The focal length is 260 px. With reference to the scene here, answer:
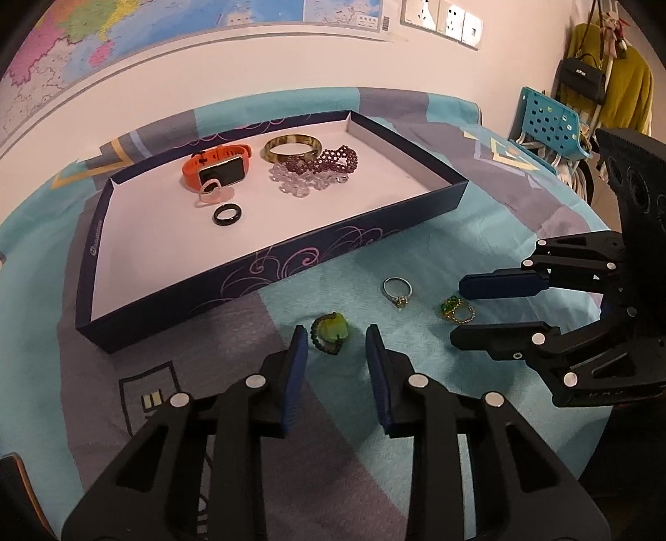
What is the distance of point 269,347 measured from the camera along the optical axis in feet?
0.408

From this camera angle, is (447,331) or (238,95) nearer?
(447,331)

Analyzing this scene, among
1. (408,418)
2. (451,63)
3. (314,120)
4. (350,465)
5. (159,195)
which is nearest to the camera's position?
(408,418)

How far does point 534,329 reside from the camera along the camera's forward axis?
0.094 metres

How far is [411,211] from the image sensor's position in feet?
0.560

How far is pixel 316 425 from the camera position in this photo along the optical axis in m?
0.102

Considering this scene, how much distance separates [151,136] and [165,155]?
8.7 centimetres

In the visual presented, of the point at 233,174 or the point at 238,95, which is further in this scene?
the point at 238,95

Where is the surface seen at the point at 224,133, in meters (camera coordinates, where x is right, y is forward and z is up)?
(-0.116, 0.225, 0.142)

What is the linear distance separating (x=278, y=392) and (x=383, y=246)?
126 mm

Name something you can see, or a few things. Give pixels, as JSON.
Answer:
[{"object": "green bead ring", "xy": [331, 332]}]

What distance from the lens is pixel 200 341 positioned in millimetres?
121

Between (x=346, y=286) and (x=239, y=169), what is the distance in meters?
0.142

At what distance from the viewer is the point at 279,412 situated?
2.57 inches

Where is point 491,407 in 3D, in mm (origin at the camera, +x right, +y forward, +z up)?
(47, 57, -41)

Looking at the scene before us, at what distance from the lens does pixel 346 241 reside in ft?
0.510

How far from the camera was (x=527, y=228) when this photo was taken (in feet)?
0.684

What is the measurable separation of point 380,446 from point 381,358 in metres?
0.049
